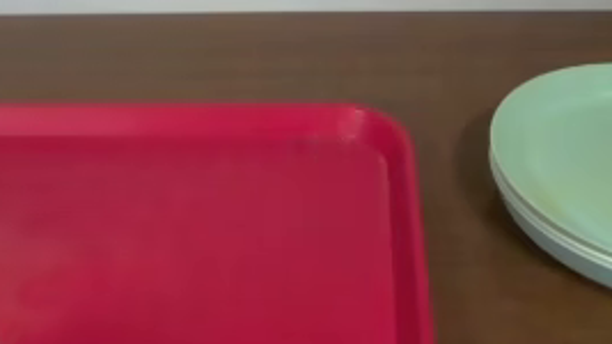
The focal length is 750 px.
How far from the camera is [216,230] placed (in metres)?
0.39

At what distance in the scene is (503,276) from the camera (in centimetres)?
35.2

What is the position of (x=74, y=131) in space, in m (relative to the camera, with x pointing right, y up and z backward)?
(-0.142, 0.026, -0.466)

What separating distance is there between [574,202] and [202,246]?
19.1 cm

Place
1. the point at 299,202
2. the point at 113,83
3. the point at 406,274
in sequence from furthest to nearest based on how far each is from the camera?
the point at 113,83 > the point at 299,202 > the point at 406,274

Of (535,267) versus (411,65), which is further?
(411,65)

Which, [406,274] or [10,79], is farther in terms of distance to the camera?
[10,79]

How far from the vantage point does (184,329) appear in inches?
13.10

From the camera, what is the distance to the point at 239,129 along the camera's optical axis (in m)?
0.46

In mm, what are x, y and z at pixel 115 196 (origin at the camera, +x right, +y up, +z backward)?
(-103, -12, -414)

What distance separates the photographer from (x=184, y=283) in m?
0.36

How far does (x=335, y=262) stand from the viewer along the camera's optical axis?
36.3 centimetres

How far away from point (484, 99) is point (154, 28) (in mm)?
276

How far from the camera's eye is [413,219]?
1.189 feet

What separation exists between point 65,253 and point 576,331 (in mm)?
242

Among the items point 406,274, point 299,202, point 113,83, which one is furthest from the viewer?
point 113,83

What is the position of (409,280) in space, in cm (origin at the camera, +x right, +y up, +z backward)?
(4.6, -4.8, -33.5)

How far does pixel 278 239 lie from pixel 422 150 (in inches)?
4.51

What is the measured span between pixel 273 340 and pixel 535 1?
0.41 metres

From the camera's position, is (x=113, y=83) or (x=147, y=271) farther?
(x=113, y=83)

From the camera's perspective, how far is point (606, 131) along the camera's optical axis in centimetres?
42.8

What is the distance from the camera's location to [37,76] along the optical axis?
540mm

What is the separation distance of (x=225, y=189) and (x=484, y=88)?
0.20 meters
